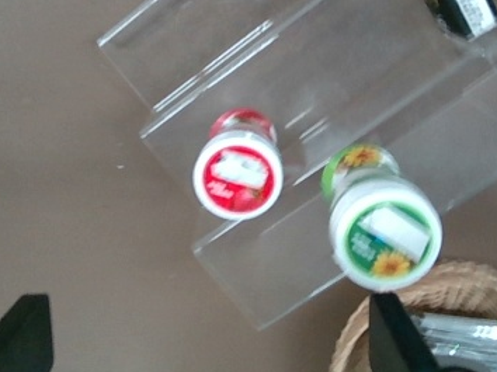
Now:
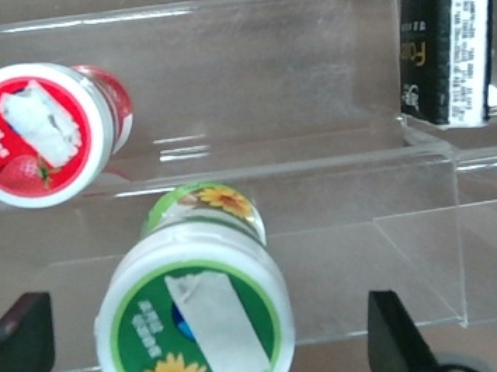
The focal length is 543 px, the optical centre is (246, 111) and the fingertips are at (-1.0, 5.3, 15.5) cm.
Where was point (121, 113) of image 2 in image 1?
[268, 130]
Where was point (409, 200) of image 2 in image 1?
[472, 93]
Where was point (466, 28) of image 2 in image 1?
out of view
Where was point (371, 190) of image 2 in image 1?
[444, 98]
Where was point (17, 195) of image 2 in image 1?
[248, 212]
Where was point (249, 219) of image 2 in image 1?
[380, 163]
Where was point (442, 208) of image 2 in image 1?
out of view
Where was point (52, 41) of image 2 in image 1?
[199, 108]
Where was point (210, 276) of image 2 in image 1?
[378, 211]
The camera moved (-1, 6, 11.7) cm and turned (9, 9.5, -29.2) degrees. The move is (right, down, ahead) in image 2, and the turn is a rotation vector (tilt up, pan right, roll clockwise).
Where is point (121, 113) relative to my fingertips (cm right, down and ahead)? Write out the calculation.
Same point in image 1: (268, 130)
Lens distortion: small
With the camera's turn undone = (268, 130) rotated by (-9, -9.5, 29.2) degrees = (147, 199)
Parallax in y = 199 - 113 = 86 px
Pixels from centre = 199 - 111 = 88 px
Depth = (focal length × move down - pixels from centre × move ahead) / parallax = (543 × 6 - 88 × 11.7) / 86 = (3258 - 1029.6) / 86 = 2228.4 / 86 = 25.9 cm
Right of the camera = (x - centre x) × depth / focal length = (121 - 246) × 25.9 / 543 = -6.0 cm
Down from the camera = (y - centre y) × depth / focal length = (113 - 111) × 25.9 / 543 = 0.1 cm
From the fingertips = (right, down, depth) - fingertips = (-6.0, 0.1, 25.9) - (-1.0, 5.3, 15.5) = (-5.0, -5.2, 10.4) cm
Between the fingers? no
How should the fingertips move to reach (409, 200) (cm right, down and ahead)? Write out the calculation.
Same point in image 1: (472, 93)
Lens distortion: small
With the camera's turn undone = (472, 93) rotated by (-9, -9.5, 29.2) degrees = (339, 262)
Parallax in x = 339 - 409 = -70 px
Pixels from centre = 339 - 246 = 93 px
Depth = (focal length × move right - pixels from centre × move ahead) / parallax = (543 × (-1) - 93 × 11.7) / (-70) = (-543 - 1088.1) / (-70) = -1631.1 / (-70) = 23.3 cm
Right of the camera = (x - centre x) × depth / focal length = (409 - 246) × 23.3 / 543 = 7.0 cm
Down from the camera = (y - centre y) × depth / focal length = (200 - 111) × 23.3 / 543 = 3.8 cm
From the fingertips = (right, down, depth) - fingertips = (7.0, 3.8, 23.3) - (-1.0, 5.3, 15.5) = (8.0, -1.5, 7.8) cm
Between the fingers? no
